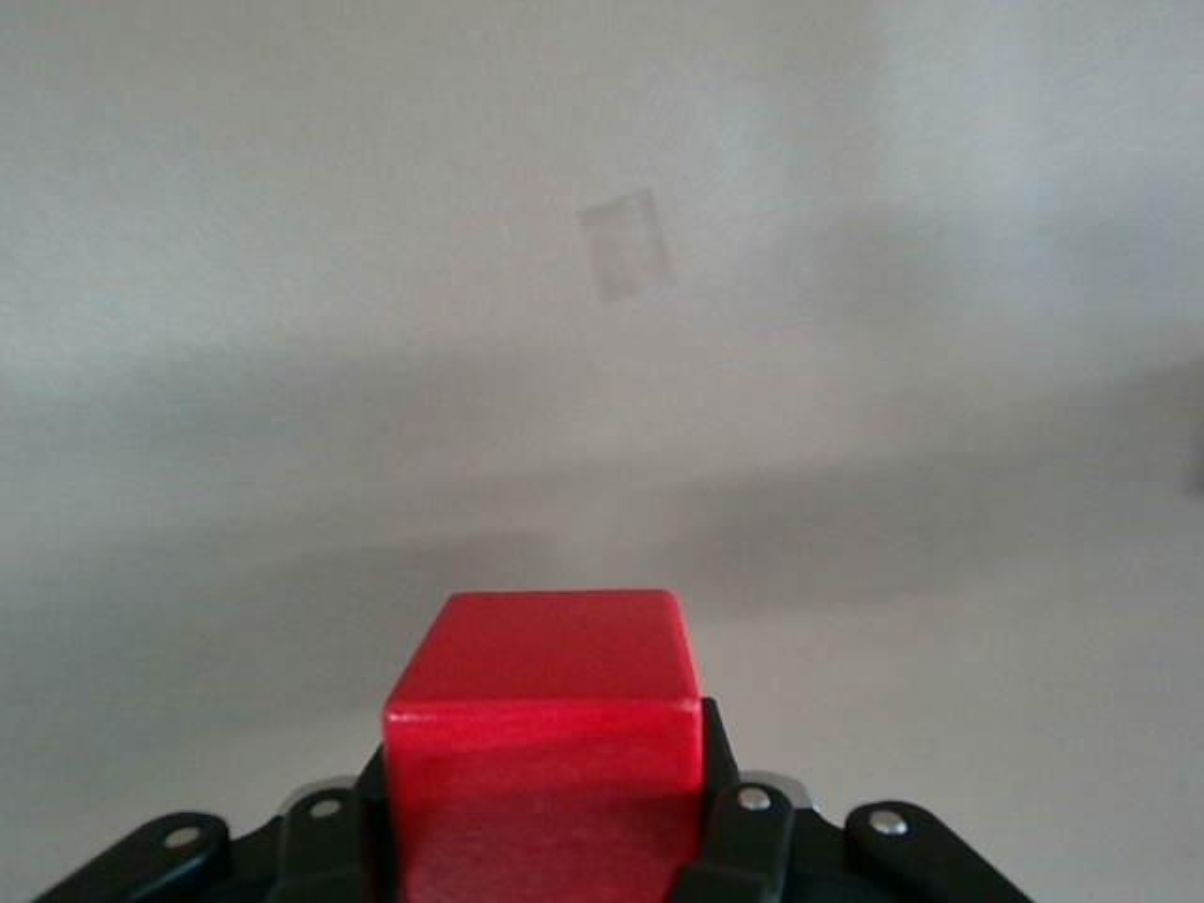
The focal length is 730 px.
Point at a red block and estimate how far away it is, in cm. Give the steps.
Position in the image: (546, 710)
Edge pixels: (384, 746), (700, 746)
Apparent size = 700 − 384 = 316 px
Physical size ≈ 4.9 cm
Depth = focal length × physical size / apparent size = 730 × 4.9 / 316 = 11.3 cm
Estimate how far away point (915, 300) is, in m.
0.236
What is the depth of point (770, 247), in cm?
22.9
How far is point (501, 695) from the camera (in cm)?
11.3
